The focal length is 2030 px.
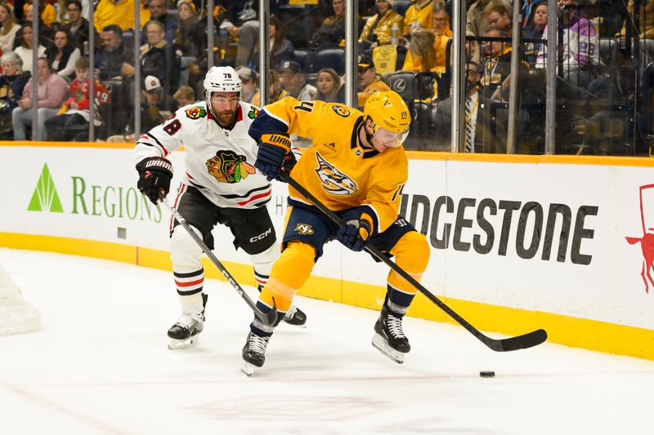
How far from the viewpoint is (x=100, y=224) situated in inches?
651

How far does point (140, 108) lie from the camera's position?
52.2 feet

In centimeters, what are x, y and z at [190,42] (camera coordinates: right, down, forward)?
(-102, -131, 1511)

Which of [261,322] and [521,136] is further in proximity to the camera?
[521,136]

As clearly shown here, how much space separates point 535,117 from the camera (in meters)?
10.3

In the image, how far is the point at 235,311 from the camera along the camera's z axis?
38.3ft

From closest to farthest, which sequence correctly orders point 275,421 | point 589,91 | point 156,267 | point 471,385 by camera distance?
1. point 275,421
2. point 471,385
3. point 589,91
4. point 156,267

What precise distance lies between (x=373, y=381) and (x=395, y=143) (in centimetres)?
96

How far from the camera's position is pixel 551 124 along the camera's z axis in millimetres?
10141

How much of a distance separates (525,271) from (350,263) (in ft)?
7.92

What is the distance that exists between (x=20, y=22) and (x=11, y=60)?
355 mm

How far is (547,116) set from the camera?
33.4 ft

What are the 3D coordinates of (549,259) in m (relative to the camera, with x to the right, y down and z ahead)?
(1.06, 0.20, 9.66)

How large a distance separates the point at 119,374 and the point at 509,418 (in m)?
1.97

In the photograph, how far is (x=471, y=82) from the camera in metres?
11.1

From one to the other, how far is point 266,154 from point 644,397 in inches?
73.3

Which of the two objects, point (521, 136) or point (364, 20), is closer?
point (521, 136)

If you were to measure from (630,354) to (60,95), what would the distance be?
9.37 metres

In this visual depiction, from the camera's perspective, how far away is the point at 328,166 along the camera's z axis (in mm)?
8477

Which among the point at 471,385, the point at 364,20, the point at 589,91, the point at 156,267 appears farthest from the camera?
the point at 156,267

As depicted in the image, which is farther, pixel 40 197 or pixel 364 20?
pixel 40 197

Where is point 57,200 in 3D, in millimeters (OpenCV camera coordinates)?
(-2290, -146, 17266)

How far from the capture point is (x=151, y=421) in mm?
6676
